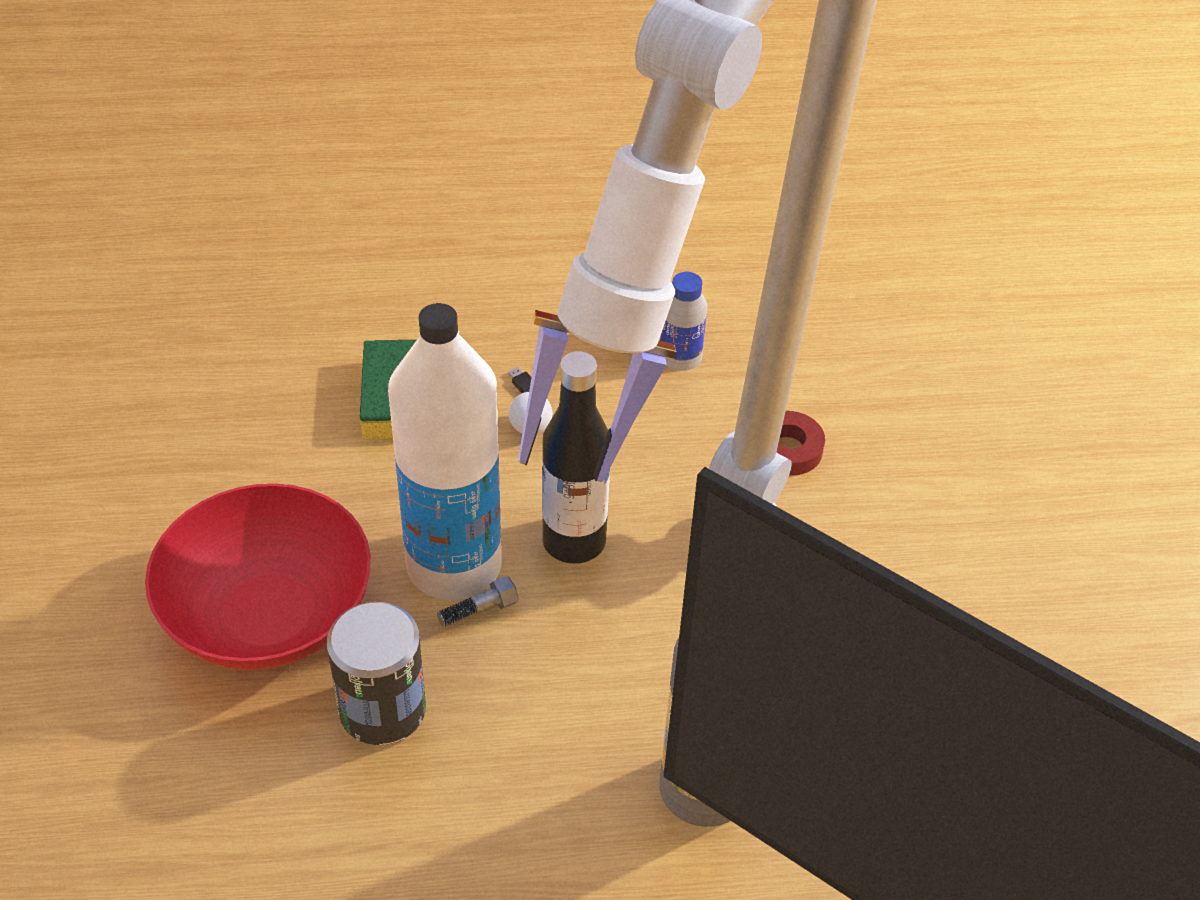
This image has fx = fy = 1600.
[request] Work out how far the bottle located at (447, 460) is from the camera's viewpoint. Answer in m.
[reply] 1.30
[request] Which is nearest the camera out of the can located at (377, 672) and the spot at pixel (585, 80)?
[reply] can located at (377, 672)
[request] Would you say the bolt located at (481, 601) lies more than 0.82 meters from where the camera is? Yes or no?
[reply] Yes
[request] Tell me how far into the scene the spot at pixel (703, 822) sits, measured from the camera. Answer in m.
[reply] 1.30
